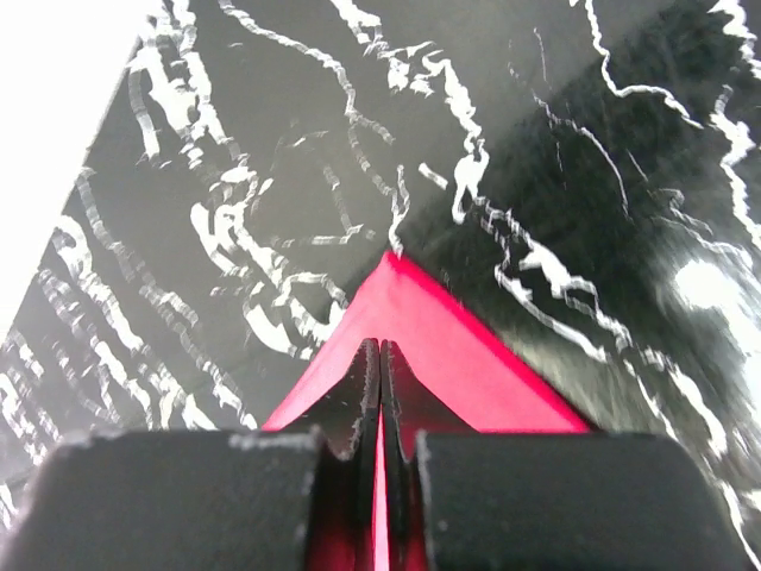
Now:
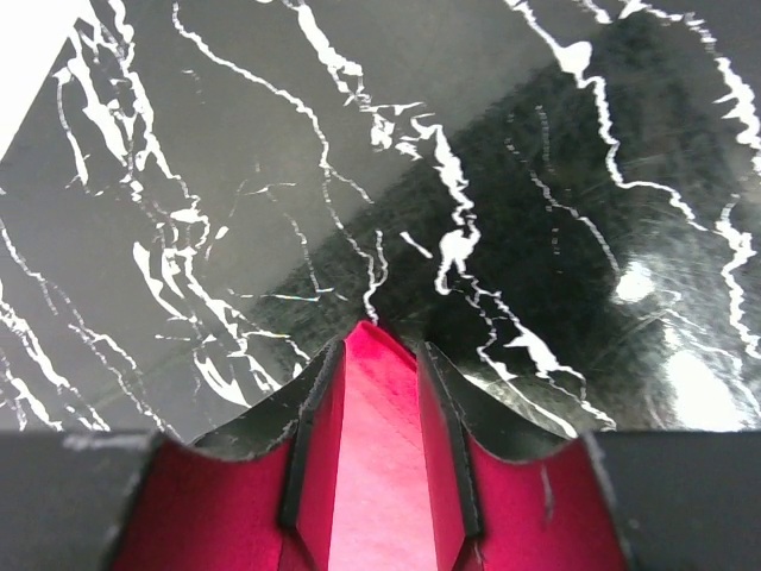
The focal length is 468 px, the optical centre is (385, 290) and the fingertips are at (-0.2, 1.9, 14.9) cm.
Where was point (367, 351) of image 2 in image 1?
[394, 280]
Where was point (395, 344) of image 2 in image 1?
[419, 272]
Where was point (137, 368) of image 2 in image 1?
[198, 321]
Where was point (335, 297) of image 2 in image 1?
[365, 233]
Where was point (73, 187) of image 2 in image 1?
[141, 163]
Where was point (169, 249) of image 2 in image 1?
[224, 205]
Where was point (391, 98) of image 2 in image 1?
[405, 41]
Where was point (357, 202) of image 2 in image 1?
[381, 141]
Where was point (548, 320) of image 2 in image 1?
[558, 234]
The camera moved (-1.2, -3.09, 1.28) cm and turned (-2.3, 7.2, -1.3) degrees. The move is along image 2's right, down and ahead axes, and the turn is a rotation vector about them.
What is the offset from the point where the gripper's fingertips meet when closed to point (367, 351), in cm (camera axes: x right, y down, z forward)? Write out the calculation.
Match in image 1: (394, 280)
Lens distortion: small
With the camera's turn undone = (394, 280) rotated by (2.3, -7.2, 1.3) degrees = (335, 261)
Parallax in y = 261 - 351 = -90 px
Pixels from centre = 261 - 290 = -29 px
Depth = (focal length * move down - pixels from centre * move ahead) / parallax = (468 * (-3.09) - (-29) * 1.28) / (-90) = (-1446.12 - (-37.12)) / (-90) = -1409 / (-90) = 15.7 cm
Right of the camera = (x - centre x) * depth / focal length = (367 - 385) * 15.7 / 468 = -0.6 cm
Down from the camera = (y - centre y) * depth / focal length = (351 - 290) * 15.7 / 468 = 2.0 cm
From the fingertips = (right, down, depth) - fingertips = (-0.6, 2.0, 15.7) - (-0.2, 1.9, 14.9) = (-0.4, 0.1, 0.8) cm
Between the fingers? yes
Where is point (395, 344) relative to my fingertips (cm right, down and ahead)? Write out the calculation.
Match in image 1: (419, 272)
Lens distortion: small
With the camera's turn undone = (419, 272) rotated by (2.3, -7.2, 1.3) degrees = (361, 253)
Parallax in y = 253 - 344 = -91 px
Pixels from centre = 253 - 290 = -37 px
Depth = (focal length * move down - pixels from centre * move ahead) / parallax = (468 * (-3.09) - (-37) * 1.28) / (-91) = (-1446.12 - (-47.36)) / (-91) = -1398.76 / (-91) = 15.4 cm
Right of the camera = (x - centre x) * depth / focal length = (395 - 385) * 15.4 / 468 = 0.3 cm
Down from the camera = (y - centre y) * depth / focal length = (344 - 290) * 15.4 / 468 = 1.8 cm
From the fingertips = (right, down, depth) - fingertips = (0.3, 1.8, 15.4) - (-0.2, 1.9, 14.9) = (0.5, -0.1, 0.5) cm
Between the fingers? yes
